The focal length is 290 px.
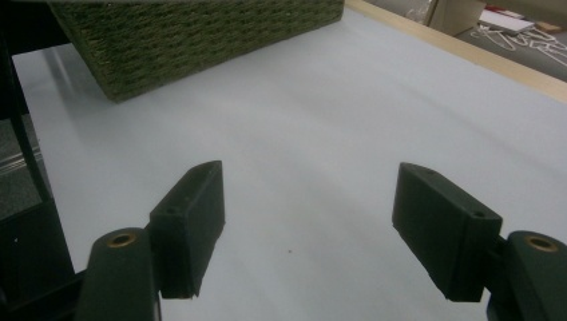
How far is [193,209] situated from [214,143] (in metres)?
0.225

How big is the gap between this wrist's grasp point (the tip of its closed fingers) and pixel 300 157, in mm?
169

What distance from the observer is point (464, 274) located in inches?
2.86

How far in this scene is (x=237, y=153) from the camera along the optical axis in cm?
28.4

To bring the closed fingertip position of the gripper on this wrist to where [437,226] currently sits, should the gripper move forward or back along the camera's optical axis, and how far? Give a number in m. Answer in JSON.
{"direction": "back", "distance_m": 0.032}

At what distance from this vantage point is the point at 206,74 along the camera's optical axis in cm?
37.1

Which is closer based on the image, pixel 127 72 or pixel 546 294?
pixel 546 294

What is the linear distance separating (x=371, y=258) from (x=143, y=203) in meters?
0.189

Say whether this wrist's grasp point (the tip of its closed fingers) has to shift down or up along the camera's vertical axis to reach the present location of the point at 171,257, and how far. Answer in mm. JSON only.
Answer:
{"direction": "down", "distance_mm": 17}

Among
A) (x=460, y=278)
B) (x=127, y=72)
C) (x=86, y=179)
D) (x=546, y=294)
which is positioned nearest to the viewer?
(x=546, y=294)

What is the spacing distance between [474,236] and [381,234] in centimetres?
16.6

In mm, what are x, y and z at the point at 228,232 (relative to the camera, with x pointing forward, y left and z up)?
(229, 43, -57)

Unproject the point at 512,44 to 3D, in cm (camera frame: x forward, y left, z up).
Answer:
(180.0, -143.3, 72.1)

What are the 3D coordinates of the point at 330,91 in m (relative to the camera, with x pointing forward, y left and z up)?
(0.350, -0.058, 0.083)

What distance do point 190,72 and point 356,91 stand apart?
0.207 metres

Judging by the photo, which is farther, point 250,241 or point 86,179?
point 86,179

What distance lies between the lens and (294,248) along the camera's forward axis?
0.723 ft

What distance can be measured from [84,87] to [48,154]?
11.0 cm

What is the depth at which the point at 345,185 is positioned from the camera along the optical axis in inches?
10.20

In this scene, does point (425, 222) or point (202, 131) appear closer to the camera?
point (425, 222)

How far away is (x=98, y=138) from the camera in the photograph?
295 mm

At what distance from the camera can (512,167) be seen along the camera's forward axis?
0.273 m

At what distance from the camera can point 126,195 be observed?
0.821 feet

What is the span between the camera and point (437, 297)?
197 millimetres

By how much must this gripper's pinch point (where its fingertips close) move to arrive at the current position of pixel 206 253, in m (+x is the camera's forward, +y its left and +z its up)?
(-0.030, 0.030, -0.020)

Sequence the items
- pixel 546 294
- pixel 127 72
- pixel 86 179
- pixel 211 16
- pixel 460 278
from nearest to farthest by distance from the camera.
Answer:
pixel 546 294 < pixel 460 278 < pixel 86 179 < pixel 127 72 < pixel 211 16

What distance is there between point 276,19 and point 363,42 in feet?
0.437
